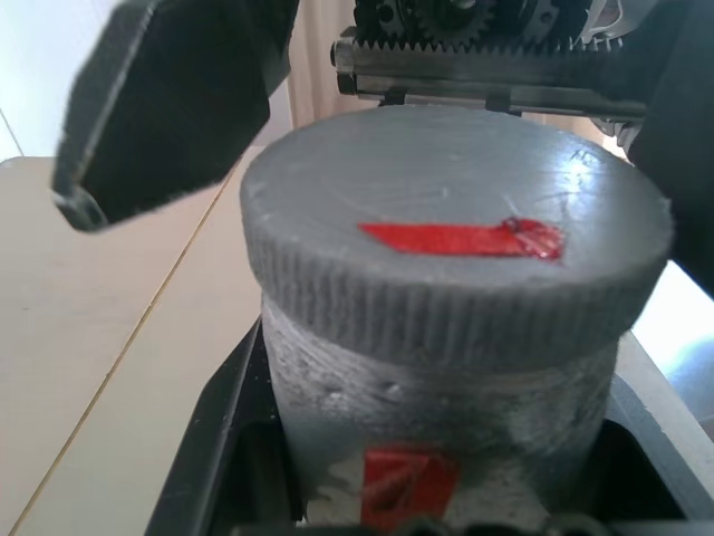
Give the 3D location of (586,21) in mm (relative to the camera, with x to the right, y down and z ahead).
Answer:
(46, -50, 87)

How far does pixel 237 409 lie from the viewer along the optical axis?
6.2 centimetres

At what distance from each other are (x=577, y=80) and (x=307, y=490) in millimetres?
95

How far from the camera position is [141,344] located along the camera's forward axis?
13.24 inches

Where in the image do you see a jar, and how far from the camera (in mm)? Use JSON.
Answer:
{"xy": [446, 448], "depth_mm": 55}

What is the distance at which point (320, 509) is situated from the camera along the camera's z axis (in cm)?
6.5

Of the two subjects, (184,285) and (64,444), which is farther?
(184,285)

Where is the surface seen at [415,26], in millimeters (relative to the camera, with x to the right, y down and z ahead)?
(12, -53, 94)

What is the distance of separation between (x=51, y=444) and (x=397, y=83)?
0.301 meters

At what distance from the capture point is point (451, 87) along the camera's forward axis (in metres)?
0.099

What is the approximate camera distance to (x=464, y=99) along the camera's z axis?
100mm

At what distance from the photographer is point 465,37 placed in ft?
0.306

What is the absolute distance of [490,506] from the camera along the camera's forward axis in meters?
0.060

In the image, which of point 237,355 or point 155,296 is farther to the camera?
point 155,296

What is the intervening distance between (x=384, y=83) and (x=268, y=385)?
0.074 m

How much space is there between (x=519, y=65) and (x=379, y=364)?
0.076 m

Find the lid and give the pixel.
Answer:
(457, 251)

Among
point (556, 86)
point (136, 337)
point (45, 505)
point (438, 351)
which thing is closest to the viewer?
point (438, 351)

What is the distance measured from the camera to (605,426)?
63mm
